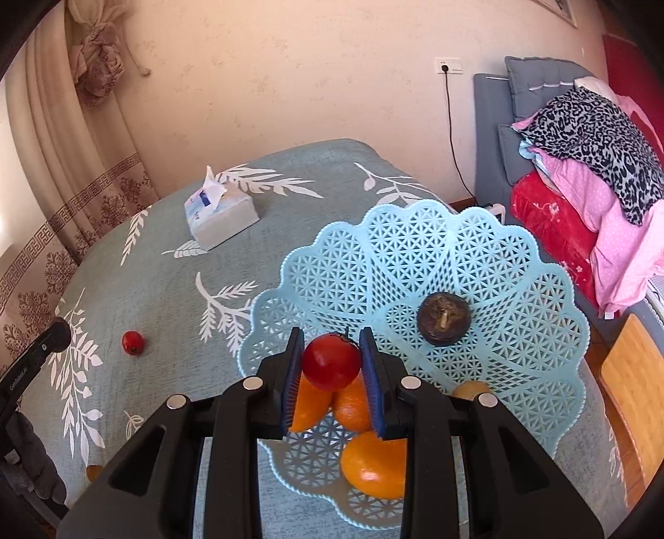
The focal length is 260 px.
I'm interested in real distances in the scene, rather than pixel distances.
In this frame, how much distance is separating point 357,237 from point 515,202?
129.7cm

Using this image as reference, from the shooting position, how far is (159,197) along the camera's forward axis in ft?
3.295

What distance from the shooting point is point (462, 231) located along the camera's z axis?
182 millimetres

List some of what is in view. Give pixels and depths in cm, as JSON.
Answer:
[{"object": "loose red fruit", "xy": [132, 342], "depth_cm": 21.4}, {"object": "light blue lattice fruit basket", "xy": [415, 249], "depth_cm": 20.4}, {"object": "tissue pack", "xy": [219, 219], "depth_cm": 31.6}, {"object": "small round red fruit", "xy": [331, 362], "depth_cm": 10.4}, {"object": "yellowish fruit", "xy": [470, 389], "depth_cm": 11.9}]

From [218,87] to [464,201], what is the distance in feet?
4.938

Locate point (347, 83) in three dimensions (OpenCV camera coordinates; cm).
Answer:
(8.0, -82.9, 89.7)

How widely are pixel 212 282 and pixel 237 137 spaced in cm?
93.9

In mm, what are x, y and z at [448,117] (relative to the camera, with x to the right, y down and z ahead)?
(636, -821, 1064)

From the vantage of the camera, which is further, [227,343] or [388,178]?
[388,178]

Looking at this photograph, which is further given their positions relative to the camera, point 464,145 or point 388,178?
point 464,145

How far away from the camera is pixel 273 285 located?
0.844 ft

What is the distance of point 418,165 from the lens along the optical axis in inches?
48.41

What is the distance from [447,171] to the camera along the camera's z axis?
1281mm

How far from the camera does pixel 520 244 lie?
14.6 cm

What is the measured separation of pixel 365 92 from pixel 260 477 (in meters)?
1.267

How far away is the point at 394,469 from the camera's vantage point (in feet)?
0.279

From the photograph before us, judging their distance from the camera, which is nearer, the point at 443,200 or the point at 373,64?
the point at 373,64

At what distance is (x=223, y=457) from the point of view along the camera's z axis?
0.045m
